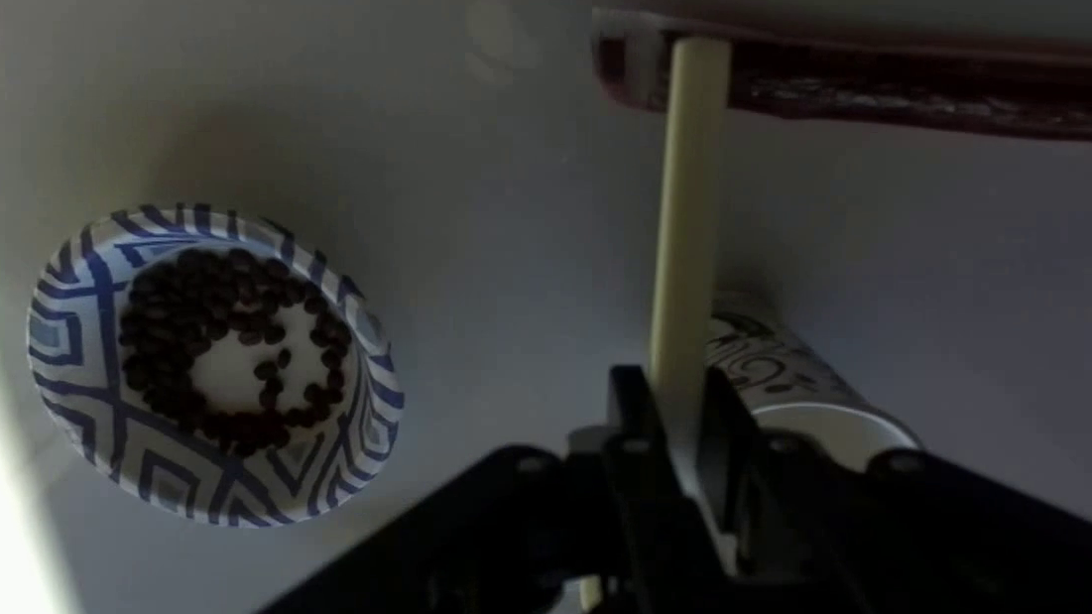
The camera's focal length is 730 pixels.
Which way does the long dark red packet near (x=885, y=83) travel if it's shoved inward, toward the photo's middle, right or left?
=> Left
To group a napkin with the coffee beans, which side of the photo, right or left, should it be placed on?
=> Left
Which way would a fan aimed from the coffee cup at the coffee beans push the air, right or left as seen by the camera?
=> Left
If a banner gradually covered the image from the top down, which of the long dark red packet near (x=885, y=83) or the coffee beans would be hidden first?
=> The long dark red packet
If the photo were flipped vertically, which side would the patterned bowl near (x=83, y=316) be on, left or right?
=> Left
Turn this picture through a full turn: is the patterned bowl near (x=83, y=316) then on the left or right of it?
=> Left
